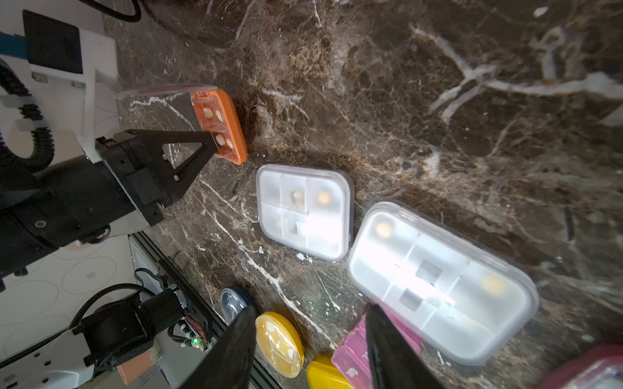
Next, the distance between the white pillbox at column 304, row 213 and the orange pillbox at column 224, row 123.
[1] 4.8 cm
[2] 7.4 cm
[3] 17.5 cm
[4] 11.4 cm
4
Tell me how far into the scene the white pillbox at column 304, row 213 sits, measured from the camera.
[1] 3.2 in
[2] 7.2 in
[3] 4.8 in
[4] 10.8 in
2
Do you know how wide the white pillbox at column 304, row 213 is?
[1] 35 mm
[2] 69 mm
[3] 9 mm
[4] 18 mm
2
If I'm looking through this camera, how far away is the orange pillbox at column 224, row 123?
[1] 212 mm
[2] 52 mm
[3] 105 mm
1
